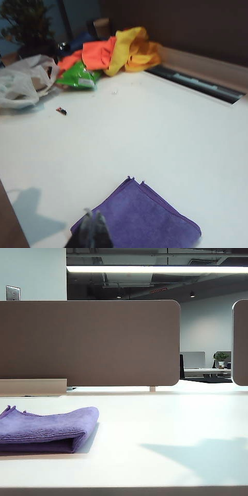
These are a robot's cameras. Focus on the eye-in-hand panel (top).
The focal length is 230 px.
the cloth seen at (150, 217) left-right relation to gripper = right
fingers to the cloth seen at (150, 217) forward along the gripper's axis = 0.190 metres
